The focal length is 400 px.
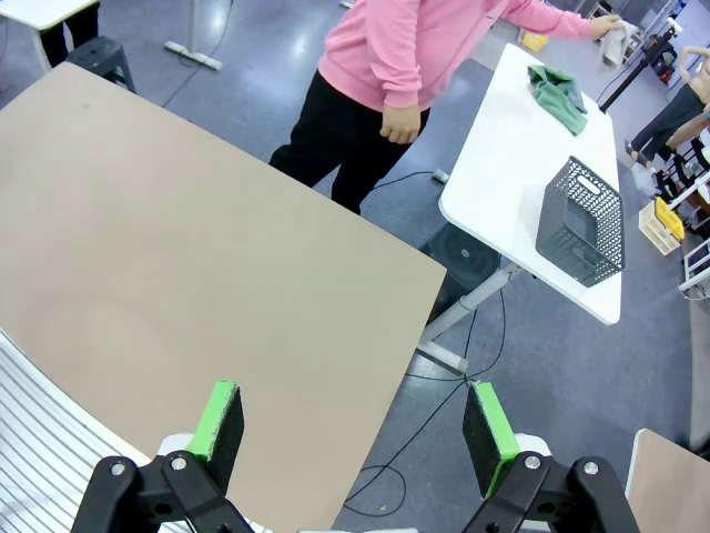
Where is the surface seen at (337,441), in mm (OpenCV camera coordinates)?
(-32, 272, 618)

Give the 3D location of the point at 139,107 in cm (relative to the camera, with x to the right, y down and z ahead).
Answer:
(-52.1, -40.0, 80.6)

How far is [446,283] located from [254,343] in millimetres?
941

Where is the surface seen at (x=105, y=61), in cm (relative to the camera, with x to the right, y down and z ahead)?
(-122.5, -103.7, 149.0)

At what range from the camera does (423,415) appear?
1.580 meters

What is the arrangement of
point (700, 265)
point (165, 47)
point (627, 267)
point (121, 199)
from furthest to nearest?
1. point (700, 265)
2. point (627, 267)
3. point (165, 47)
4. point (121, 199)

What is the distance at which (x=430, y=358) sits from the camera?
1698 millimetres

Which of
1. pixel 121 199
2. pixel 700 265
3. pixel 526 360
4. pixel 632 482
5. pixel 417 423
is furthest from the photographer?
pixel 700 265

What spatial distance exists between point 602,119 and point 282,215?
4.978 ft

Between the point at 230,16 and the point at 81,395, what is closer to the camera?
the point at 81,395

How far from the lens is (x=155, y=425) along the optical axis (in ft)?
1.791

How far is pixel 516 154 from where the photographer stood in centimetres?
109.8

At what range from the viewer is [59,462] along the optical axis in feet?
1.839

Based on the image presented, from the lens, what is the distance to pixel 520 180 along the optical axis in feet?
3.444

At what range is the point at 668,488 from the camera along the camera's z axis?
0.850 metres

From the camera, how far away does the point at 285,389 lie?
0.633 meters

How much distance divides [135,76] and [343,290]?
7.253ft

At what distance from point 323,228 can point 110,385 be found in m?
0.493

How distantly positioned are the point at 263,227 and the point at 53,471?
65.7cm

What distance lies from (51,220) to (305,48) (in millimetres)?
2359

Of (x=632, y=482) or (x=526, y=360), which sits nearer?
(x=632, y=482)

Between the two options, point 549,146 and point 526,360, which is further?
point 526,360

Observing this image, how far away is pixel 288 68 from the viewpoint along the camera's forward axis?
2.319 meters
